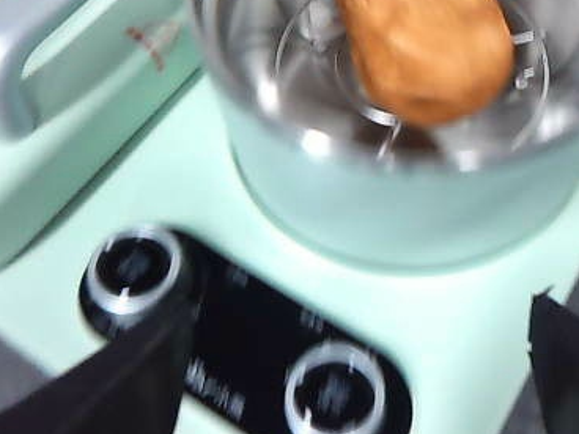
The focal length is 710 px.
Which one is closer to the lens, point (104, 264) or point (35, 415), in this image? Format: JSON
=> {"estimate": "point (35, 415)"}
Point (70, 35) — depth? (in mm) Format: JSON
=> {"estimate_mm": 291}
For this image, determine the depth of point (249, 192). (in mm) Format: JSON
=> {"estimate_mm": 296}
Point (343, 382): less than 400 mm from camera? Format: JSON
=> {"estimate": true}
What distance separates point (87, 90) from the camera? (in mm) Format: JSON
=> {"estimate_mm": 285}
More than 200 mm between the camera and point (274, 33)? Format: JSON
=> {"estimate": true}
Say how far point (249, 192) is from point (343, 382). (in mm) Format: JSON
=> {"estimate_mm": 93}
